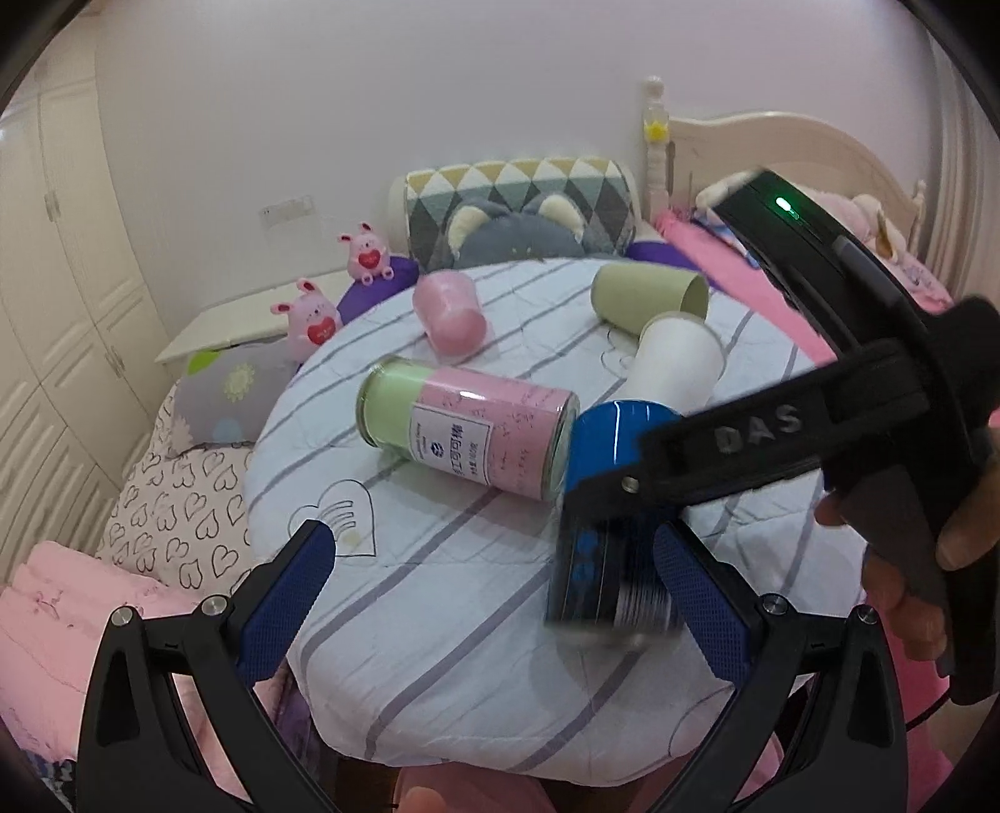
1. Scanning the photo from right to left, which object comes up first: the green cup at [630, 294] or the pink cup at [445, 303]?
the green cup
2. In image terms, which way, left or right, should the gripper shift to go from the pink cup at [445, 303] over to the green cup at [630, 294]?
right
